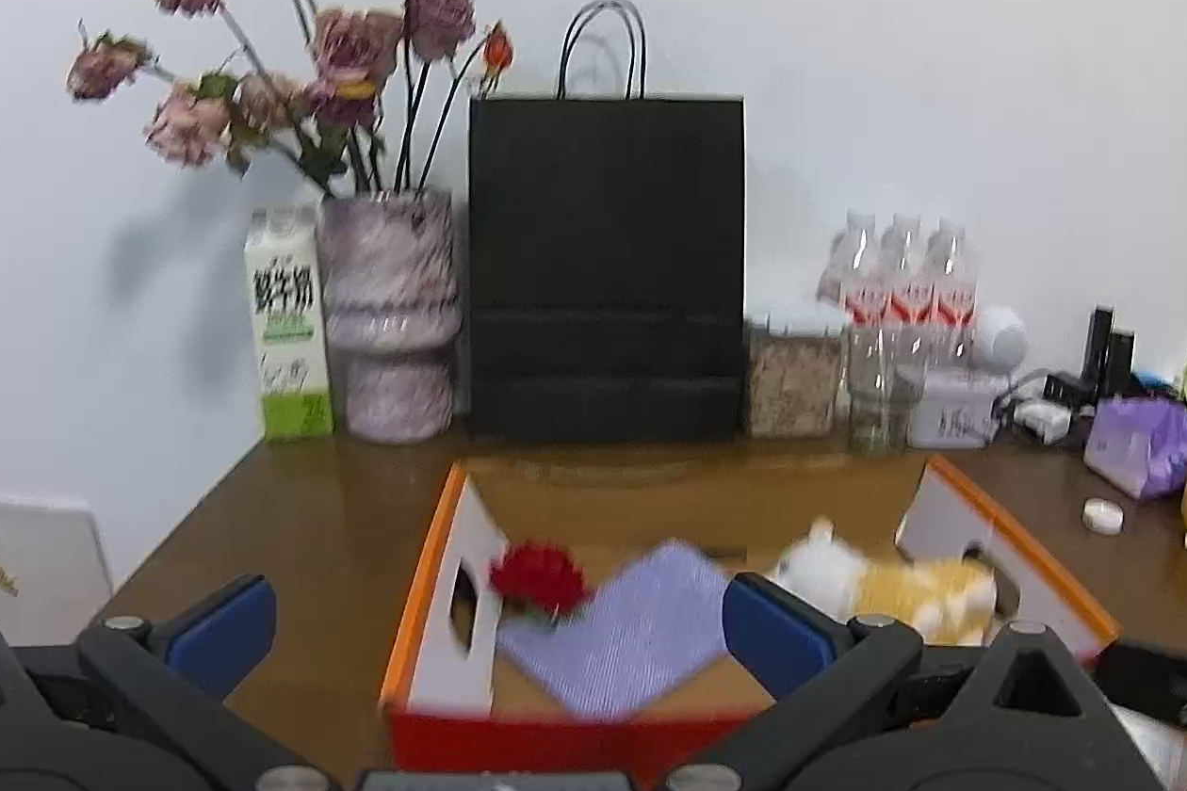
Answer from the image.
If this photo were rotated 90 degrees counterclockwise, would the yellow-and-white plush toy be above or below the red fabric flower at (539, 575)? above
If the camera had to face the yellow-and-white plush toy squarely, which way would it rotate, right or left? right
